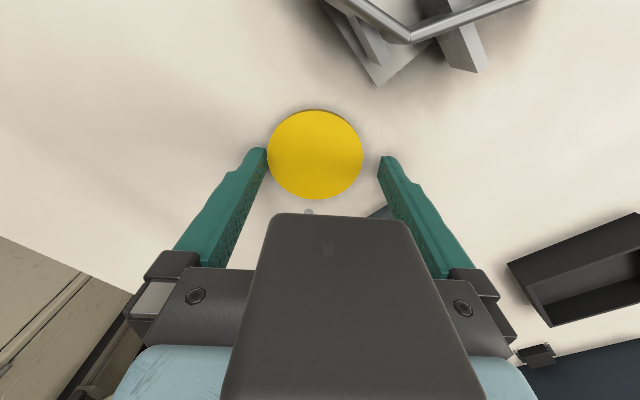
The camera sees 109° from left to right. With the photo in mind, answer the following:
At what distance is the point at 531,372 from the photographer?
359 mm

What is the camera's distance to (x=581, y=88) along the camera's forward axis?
137mm

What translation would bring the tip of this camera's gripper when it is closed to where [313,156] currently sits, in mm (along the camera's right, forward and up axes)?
(-7, -9, 3)

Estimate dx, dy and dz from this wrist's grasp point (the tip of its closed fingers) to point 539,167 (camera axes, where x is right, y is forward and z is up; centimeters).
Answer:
(15.8, 0.1, -0.3)

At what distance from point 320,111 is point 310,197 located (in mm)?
64

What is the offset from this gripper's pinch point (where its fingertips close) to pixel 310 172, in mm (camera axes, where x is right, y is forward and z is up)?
(-9, -2, -8)

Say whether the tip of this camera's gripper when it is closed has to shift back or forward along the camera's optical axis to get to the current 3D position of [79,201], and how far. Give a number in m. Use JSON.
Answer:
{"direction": "forward", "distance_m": 0.022}

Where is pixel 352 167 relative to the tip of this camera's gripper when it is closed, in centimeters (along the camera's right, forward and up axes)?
(2.1, -0.4, -0.4)

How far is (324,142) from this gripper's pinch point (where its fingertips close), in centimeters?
1.8

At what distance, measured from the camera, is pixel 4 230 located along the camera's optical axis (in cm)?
20.8

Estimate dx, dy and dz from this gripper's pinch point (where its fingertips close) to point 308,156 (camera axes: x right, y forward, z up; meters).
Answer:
(-0.010, -0.009, 0.003)

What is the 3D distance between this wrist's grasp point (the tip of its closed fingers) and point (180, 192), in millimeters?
116

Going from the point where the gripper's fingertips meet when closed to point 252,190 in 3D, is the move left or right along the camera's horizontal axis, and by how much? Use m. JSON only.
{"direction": "left", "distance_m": 0.040}

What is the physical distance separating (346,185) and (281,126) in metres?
0.062

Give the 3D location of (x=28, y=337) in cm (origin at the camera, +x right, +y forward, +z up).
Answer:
(-43.3, 34.1, -20.4)

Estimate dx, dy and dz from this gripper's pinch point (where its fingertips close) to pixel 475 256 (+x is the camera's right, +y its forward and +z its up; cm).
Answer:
(14.9, 5.7, -8.2)

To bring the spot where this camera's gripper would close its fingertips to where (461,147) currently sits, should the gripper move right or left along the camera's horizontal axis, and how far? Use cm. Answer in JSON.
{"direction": "right", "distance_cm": 9.6}

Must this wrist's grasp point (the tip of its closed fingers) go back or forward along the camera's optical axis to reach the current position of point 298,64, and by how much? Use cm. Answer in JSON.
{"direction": "back", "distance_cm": 3.5}

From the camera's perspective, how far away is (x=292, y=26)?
0.398 feet

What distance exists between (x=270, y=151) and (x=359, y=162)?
6.1cm
